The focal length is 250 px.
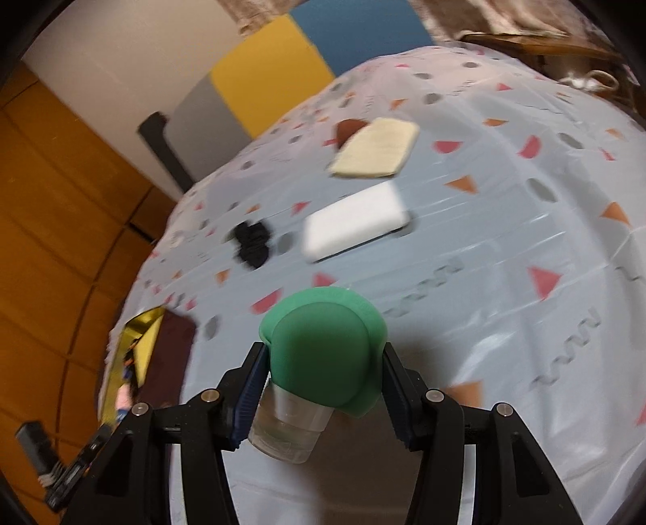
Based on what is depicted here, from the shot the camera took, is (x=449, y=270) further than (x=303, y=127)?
No

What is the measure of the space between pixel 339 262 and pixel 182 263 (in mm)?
382

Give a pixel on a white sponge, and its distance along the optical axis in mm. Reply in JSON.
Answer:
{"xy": [355, 222], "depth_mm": 214}

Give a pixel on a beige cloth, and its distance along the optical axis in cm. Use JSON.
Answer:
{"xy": [376, 150], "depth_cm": 26.5}

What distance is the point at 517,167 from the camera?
6.12 inches

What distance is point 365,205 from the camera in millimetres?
218

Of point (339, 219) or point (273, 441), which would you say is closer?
point (273, 441)

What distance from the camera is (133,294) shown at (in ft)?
2.123

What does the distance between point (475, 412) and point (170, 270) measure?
0.568 m

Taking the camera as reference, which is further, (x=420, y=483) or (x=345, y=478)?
(x=345, y=478)

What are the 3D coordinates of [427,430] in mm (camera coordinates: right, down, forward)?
(34, 47, 64)

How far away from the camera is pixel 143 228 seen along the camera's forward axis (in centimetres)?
115.5

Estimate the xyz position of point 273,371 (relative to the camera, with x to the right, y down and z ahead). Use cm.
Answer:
(-2.2, 4.1, 10.9)

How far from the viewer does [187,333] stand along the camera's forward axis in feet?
0.924

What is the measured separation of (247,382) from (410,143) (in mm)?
293

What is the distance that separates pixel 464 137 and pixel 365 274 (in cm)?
19.4

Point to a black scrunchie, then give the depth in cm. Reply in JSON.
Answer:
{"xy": [250, 242], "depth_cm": 28.9}

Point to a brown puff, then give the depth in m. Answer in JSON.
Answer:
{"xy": [349, 129], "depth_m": 0.321}

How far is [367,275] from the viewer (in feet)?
0.664

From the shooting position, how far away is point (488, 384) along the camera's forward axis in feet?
0.369

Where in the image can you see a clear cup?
[290, 425]

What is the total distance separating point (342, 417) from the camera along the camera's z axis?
0.495ft
